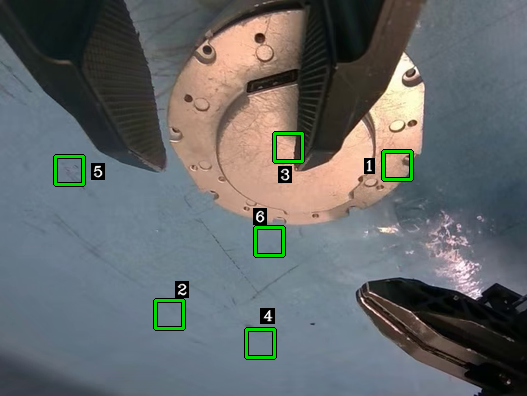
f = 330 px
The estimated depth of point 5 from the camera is 186mm.
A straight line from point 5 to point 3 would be 143mm long.
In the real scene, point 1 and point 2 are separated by 247mm, point to point.
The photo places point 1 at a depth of 122mm.
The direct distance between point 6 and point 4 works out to 155mm.
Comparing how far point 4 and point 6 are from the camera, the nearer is point 6.
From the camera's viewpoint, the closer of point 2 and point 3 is point 3.
